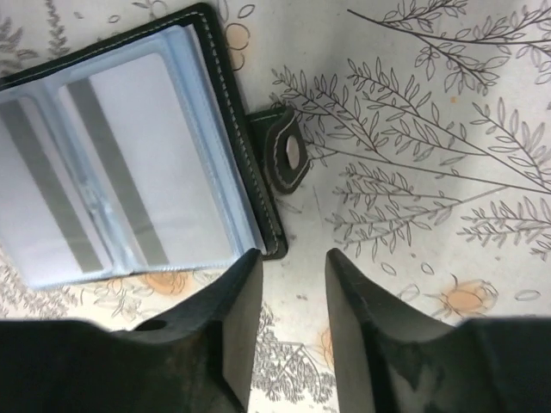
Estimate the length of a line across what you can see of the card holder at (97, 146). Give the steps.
Real span: about 9.9 cm
Edge pixels: (66, 57), (139, 272)
Span in the image = sqrt((139 - 66)^2 + (272 - 57)^2) = 227 px
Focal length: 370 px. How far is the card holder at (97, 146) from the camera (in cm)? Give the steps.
Distance from the camera = focal length * real span / span in the image = 370 * 9.9 / 227 = 16.1 cm
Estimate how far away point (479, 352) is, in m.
0.035
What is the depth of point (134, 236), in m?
0.173
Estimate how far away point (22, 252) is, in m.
0.191
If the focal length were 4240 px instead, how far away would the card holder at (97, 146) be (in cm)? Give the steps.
Distance from the camera = focal length * real span / span in the image = 4240 * 9.9 / 227 = 184.9 cm
